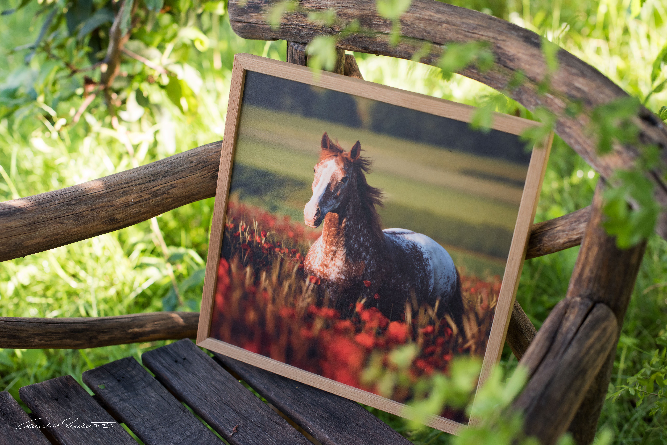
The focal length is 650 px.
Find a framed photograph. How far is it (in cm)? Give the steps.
Position in the image: (365, 235)
Edges: (231, 83), (487, 374)
Size in the image = √((487 - 231)² + (374 - 83)²) = 388 px
Actual size ≈ 55.0 cm
Depth = focal length × actual size / size in the image = 650 × 55.0 / 388 = 92.1 cm
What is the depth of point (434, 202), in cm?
89.1
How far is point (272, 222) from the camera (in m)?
0.98
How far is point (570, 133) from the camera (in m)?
0.75
